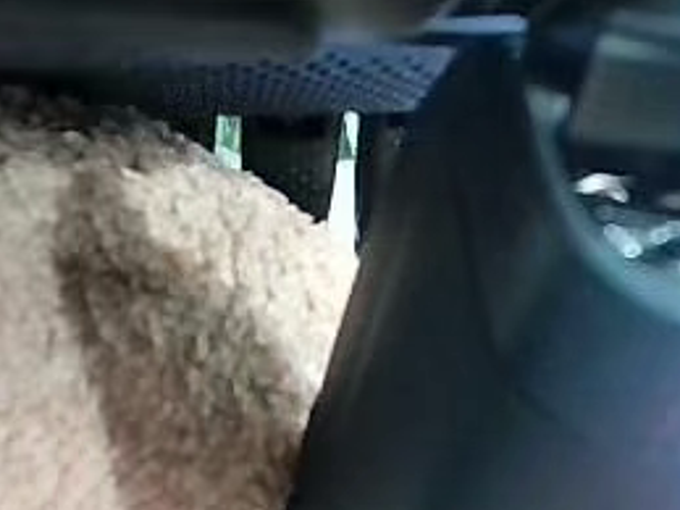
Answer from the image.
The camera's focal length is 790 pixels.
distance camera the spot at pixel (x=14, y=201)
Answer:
That's 0.070 meters.
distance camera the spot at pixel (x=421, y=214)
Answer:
That's 0.063 meters.
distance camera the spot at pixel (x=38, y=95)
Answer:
That's 0.073 meters.
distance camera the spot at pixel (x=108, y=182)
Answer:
That's 0.074 meters.
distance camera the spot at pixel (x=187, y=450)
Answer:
That's 0.075 meters.
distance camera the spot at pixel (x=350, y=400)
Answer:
That's 0.069 meters.
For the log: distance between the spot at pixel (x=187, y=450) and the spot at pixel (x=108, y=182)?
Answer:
They're about 0.027 meters apart.
